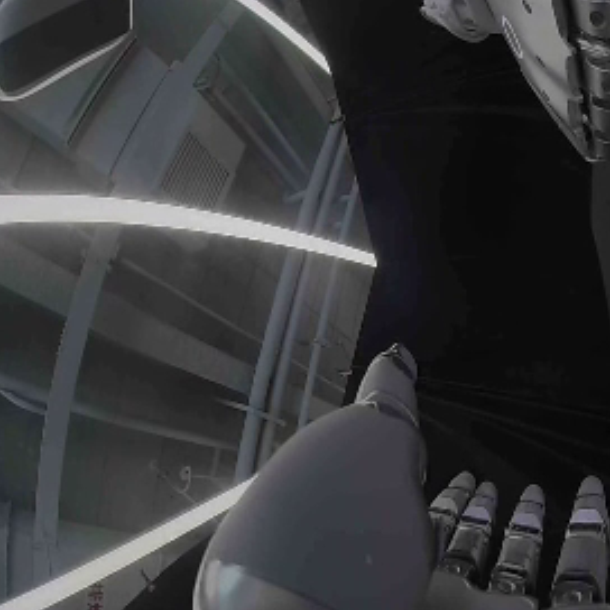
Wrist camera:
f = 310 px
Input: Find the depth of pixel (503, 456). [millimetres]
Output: 773
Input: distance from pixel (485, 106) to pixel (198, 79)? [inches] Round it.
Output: 96
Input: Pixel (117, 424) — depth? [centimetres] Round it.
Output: 201
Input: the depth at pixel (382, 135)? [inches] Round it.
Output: 63
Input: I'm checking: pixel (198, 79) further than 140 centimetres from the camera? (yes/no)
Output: yes
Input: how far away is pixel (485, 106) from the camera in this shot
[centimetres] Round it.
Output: 107
